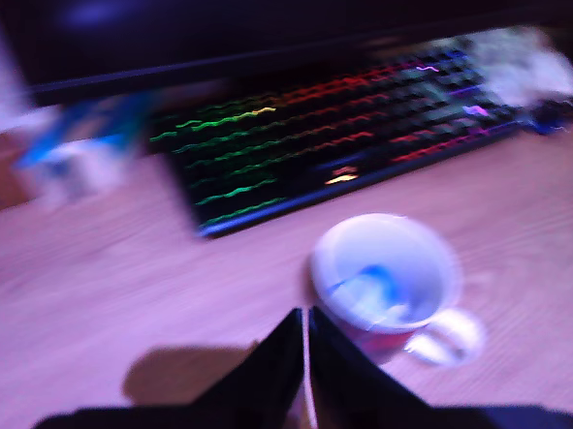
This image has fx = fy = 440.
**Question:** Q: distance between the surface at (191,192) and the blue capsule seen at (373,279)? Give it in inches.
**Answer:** I get 6.3 in.

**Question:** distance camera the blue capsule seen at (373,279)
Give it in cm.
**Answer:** Somewhere near 33.6 cm.

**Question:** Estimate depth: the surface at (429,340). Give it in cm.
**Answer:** It's about 29.9 cm away.

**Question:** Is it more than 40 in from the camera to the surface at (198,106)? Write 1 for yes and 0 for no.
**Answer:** 0

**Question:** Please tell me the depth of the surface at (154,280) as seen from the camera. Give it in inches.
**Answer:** 13.3 in.

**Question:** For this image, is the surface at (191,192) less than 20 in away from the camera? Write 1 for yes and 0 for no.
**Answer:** 1

